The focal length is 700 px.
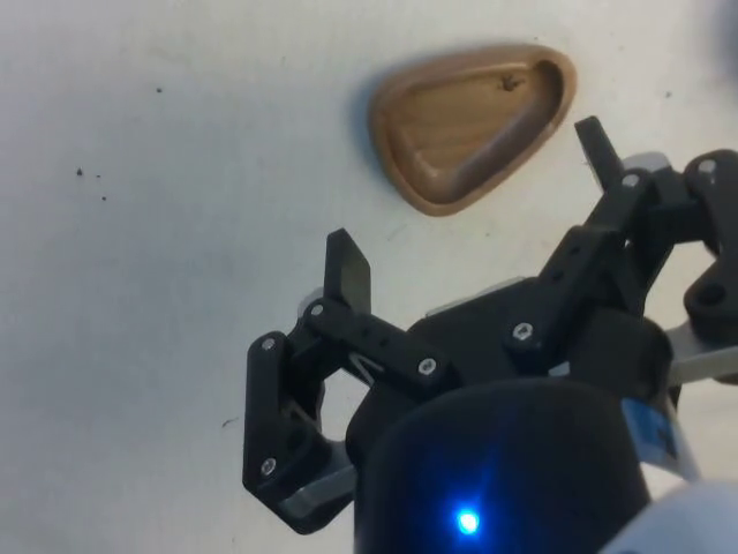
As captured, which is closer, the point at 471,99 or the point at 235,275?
the point at 471,99

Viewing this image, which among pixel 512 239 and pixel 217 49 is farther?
pixel 512 239

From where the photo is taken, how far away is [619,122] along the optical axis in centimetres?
34.7

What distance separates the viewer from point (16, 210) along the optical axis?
360 mm

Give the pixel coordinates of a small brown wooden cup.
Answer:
(473, 121)

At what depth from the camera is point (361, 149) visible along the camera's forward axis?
13.73 inches

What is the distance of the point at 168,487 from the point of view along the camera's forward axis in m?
0.49

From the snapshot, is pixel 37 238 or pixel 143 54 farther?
pixel 37 238

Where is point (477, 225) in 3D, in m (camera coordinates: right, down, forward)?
(0.057, -0.034, 0.378)

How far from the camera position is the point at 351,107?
0.34 m

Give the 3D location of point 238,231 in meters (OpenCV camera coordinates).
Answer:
(-0.071, -0.031, 0.373)

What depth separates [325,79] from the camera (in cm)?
32.7

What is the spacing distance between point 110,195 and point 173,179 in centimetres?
3.4

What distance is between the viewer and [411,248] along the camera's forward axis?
385mm

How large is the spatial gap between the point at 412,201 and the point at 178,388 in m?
0.20

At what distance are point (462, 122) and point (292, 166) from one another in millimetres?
87

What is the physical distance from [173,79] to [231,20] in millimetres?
39

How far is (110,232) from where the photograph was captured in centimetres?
37.0
